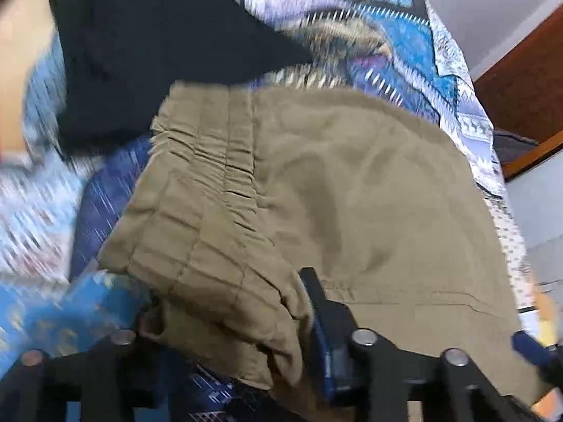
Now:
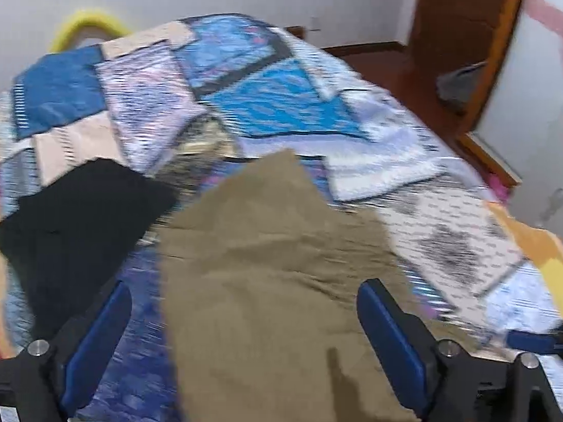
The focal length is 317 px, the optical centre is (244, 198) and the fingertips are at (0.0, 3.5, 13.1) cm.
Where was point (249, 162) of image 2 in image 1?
[399, 75]
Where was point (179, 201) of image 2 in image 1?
[312, 65]
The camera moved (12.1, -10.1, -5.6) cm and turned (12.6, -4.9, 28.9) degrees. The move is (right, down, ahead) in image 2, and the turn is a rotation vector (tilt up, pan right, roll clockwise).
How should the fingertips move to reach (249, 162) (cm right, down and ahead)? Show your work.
Same point in image 1: (399, 75)
Lens distortion: too large to triangulate
Estimated depth ≈ 37.8 cm
Right of the camera = (x − centre x) × depth / focal length = (249 − 244) × 37.8 / 317 = 0.6 cm
Down from the camera = (y − centre y) × depth / focal length = (162 − 198) × 37.8 / 317 = -4.3 cm
Offset = (right, down, depth) − fingertips = (0.6, -4.3, 37.8) − (0.0, 3.5, 13.1) = (0.6, -7.8, 24.7) cm
Between the fingers? no
